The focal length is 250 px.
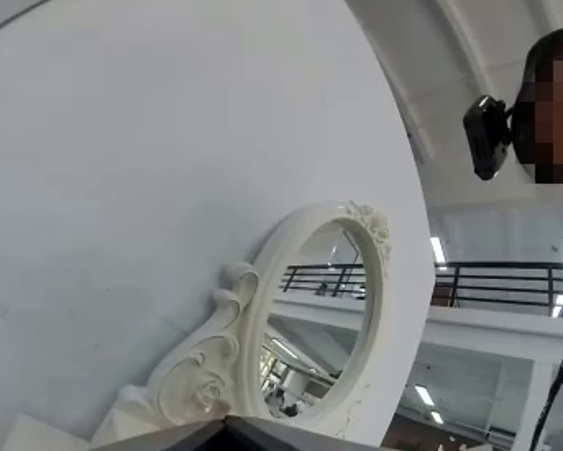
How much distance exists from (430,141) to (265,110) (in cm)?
534.5

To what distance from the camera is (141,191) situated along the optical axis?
0.40 meters

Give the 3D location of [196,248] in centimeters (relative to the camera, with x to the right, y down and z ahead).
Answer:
(-15.8, 3.9, 44.5)

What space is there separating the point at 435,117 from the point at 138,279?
5669mm

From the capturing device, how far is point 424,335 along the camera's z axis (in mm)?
2891

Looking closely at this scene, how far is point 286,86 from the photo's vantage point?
713 millimetres

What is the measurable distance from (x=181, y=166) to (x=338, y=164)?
20.28 inches

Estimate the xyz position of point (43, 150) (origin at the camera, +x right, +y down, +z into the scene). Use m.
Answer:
(-0.364, -0.149, 0.295)

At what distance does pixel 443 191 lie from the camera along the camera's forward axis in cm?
475.3

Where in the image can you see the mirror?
(315,325)

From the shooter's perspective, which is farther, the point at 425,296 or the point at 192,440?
the point at 425,296

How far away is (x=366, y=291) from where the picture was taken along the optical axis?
0.82 metres

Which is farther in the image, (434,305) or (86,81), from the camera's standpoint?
(434,305)

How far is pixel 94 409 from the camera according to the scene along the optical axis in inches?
10.03

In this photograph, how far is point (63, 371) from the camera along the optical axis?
0.24 m

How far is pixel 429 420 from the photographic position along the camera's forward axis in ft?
15.36

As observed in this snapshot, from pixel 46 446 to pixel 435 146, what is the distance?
239.65 inches
